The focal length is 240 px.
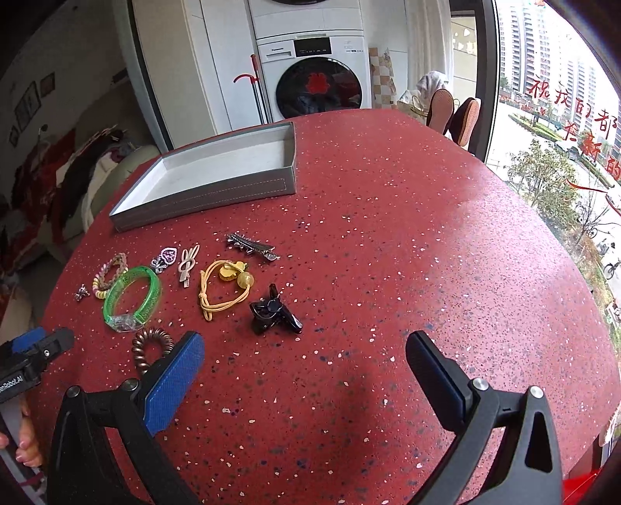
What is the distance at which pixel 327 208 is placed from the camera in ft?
0.813

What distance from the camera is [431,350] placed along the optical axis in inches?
3.27

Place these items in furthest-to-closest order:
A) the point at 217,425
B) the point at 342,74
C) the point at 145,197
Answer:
the point at 342,74
the point at 145,197
the point at 217,425

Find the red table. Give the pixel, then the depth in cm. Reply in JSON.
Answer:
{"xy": [427, 233], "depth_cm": 20.5}

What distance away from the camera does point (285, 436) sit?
0.376ft

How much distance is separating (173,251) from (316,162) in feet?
0.754

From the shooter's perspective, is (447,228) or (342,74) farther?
(342,74)

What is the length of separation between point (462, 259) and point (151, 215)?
0.372 metres

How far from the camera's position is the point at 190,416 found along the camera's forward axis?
0.411ft

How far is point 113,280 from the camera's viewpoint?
209 mm

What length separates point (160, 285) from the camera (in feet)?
0.687

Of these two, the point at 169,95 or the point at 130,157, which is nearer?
the point at 169,95

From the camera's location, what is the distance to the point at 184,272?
0.204 metres

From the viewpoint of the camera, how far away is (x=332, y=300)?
0.571 ft

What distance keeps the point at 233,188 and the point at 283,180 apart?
60 mm

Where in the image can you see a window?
(563,117)

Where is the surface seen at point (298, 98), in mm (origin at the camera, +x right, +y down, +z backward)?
(-29, -955, -1128)

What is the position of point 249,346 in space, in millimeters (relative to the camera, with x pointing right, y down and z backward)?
(-38, 57, -158)

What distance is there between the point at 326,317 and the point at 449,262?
118mm
